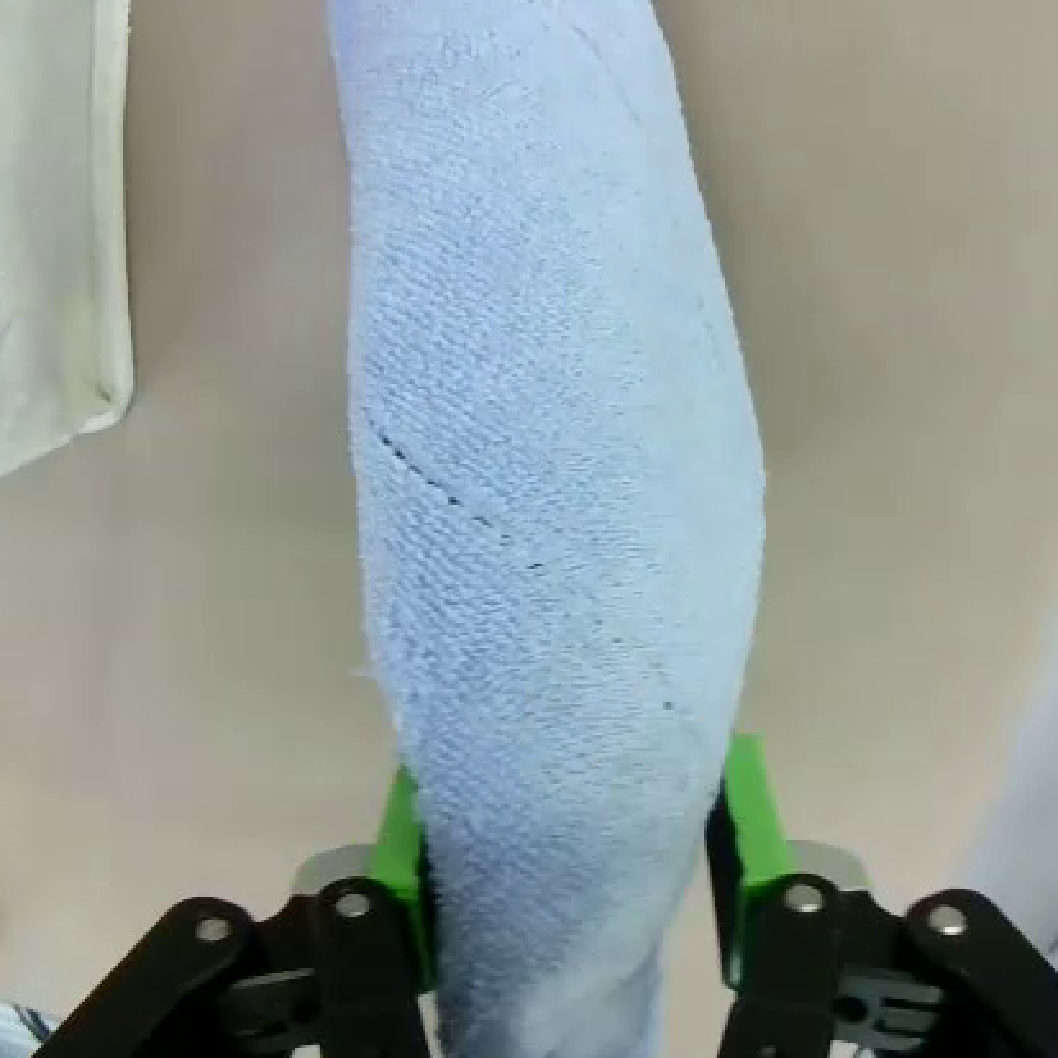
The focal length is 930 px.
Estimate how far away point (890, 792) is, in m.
0.314
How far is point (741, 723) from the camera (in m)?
0.302
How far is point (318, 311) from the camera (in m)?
0.245
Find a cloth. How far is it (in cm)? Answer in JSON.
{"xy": [557, 441], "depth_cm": 11.9}
